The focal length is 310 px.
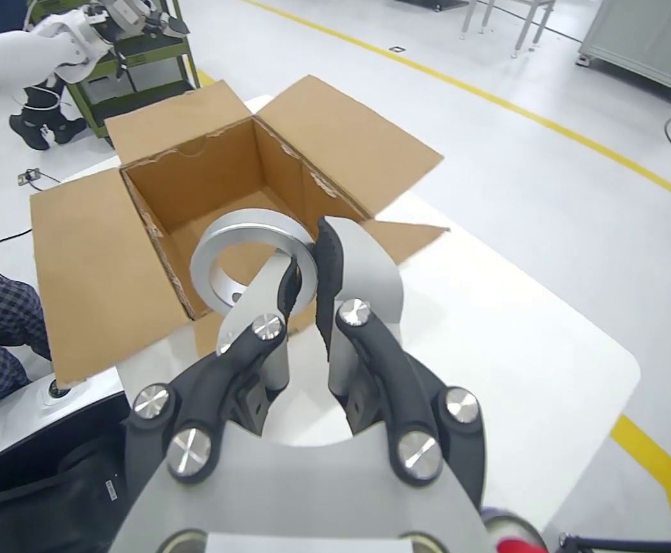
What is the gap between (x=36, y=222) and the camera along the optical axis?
343 millimetres

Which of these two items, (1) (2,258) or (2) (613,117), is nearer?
(1) (2,258)

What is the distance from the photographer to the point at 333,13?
302.4 cm

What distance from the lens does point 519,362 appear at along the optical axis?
44.4 cm

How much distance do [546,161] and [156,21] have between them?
1.92 metres

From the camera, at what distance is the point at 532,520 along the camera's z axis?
1.153 feet

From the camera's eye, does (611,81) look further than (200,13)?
No

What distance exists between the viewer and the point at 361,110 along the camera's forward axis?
0.43 meters

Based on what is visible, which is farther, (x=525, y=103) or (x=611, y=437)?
(x=525, y=103)

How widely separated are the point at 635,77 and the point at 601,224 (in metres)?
2.05

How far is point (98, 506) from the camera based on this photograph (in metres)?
0.61

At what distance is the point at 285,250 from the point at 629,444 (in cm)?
127.4

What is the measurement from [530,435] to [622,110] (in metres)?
2.71

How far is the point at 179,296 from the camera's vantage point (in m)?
0.31

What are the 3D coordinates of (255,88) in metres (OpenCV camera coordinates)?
(-0.594, -1.361, 2.047)

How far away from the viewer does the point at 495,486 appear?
1.214 feet

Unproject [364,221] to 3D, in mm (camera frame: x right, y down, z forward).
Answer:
(33, -68, 377)

